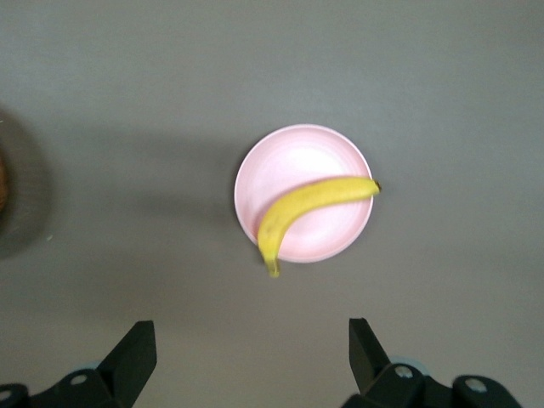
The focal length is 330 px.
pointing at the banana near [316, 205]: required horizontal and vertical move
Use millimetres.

70 mm right / 27 mm up

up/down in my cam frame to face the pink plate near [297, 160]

up

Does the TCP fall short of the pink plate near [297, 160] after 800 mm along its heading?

no

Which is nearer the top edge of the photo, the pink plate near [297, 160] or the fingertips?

the pink plate near [297, 160]

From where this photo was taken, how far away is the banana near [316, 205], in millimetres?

roughly 441 mm

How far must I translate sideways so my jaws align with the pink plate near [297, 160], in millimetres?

47 mm right

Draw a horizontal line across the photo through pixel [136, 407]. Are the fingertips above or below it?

above

